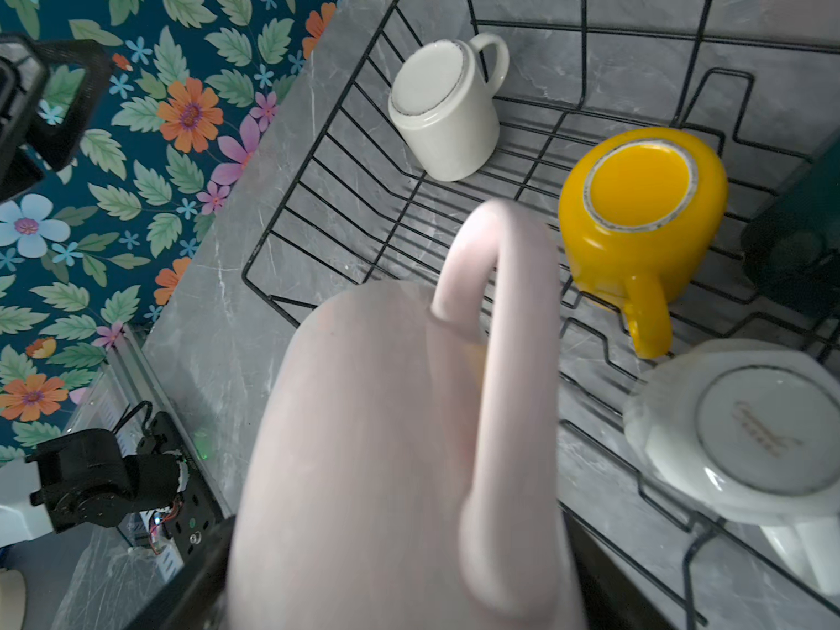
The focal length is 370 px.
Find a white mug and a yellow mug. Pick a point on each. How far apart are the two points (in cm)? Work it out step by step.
White mug: at (441, 109), depth ≈ 30.2 cm
Yellow mug: at (644, 194), depth ≈ 19.6 cm
Offset across the image ≈ 13.4 cm
Depth offset = 30.2 - 19.6 = 10.6 cm
Distance = sqrt(offset across the image^2 + depth offset^2) = sqrt(13.4^2 + 10.6^2) = 17.1 cm
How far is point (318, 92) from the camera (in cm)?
57.2
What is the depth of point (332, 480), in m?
0.066
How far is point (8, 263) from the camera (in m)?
0.517
